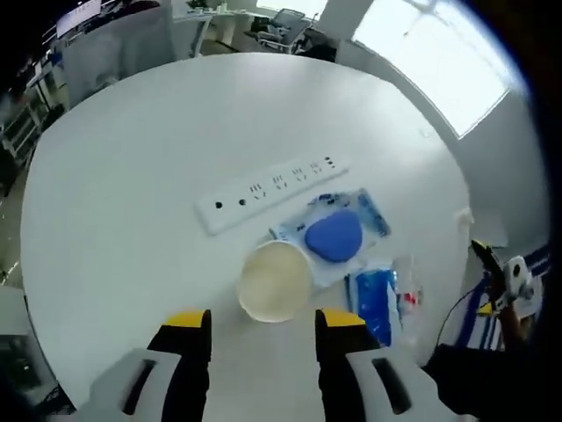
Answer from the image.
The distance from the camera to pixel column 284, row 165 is 0.318 meters.
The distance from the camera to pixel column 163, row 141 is 0.283 meters.
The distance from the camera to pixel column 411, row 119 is 0.637 meters.
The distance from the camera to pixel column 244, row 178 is 0.291 meters.
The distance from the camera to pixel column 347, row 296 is 0.257 meters.
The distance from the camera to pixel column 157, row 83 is 0.343 meters.
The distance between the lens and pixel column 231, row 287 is 0.232 meters.
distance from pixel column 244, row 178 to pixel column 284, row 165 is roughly 0.077 meters
